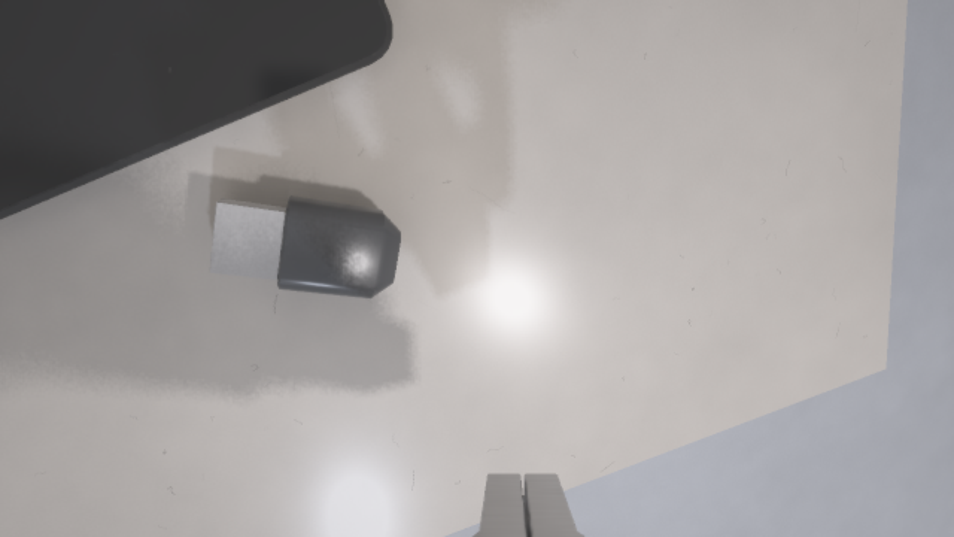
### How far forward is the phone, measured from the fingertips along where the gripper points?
About 2.5 centimeters

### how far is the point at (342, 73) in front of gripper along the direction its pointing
About 4.0 centimeters

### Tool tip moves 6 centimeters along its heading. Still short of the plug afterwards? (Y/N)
N

